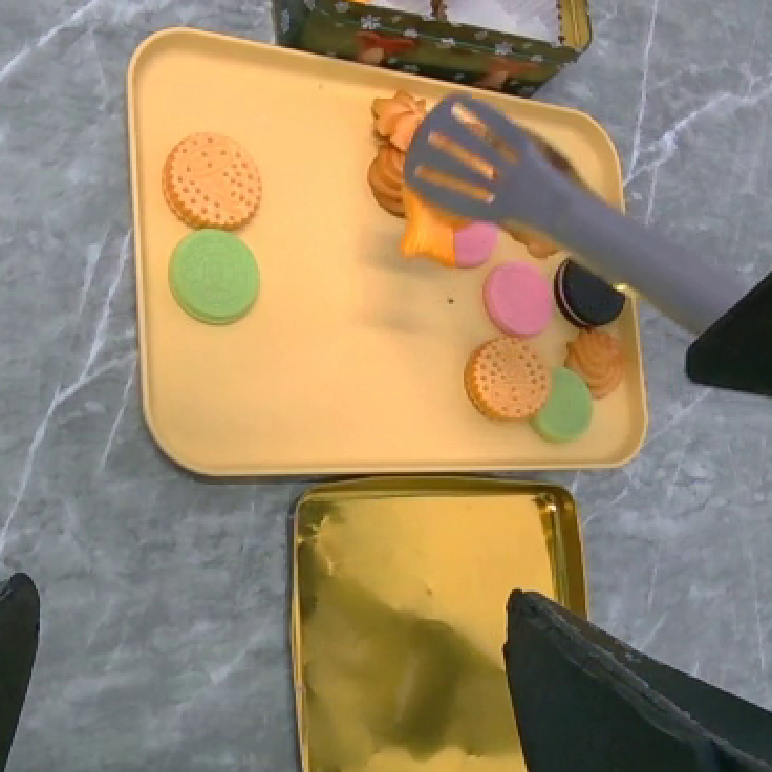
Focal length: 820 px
**If the green cookie near (212,269) were shoved to the right across the picture, would it head toward the middle or the edge?**
the middle

**If the tan cookie near (212,181) were pushed to the left in the image, would it end up nearer the photo's centre?**
no

